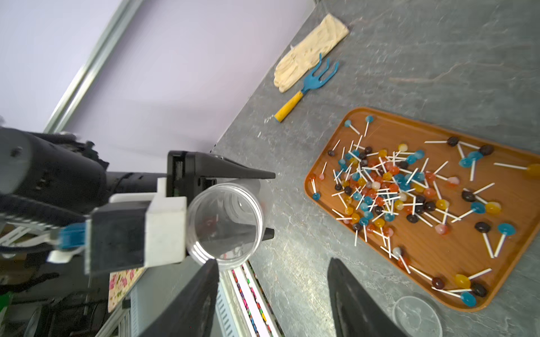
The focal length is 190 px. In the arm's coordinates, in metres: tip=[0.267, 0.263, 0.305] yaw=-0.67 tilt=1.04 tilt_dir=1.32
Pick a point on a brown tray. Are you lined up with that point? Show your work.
Brown tray: pixel (438, 271)
Spot straight below the gripper: (372, 264)
Gap right in the image ≈ 0.085 m
Gap up in the image ≈ -0.007 m
Image right, in the arm's axes = (cos(yaw), sin(yaw)) = (cos(-0.67), sin(-0.67)) = (0.784, -0.621)
Image up, in the arm's axes = (-sin(yaw), cos(yaw)) = (0.621, 0.784)
Move = gap right · image right + gap up · image up = 0.085 · (0.784, -0.621) + (-0.007) · (0.621, 0.784) = (0.062, -0.058) m
New position = tip + move = (0.267, 0.263) + (0.062, -0.058) = (0.329, 0.205) m
Length of the move = √(0.062² + (-0.058)²) = 0.085 m
Lined up (within 0.02 m)? 0.085 ≥ 0.02, so no
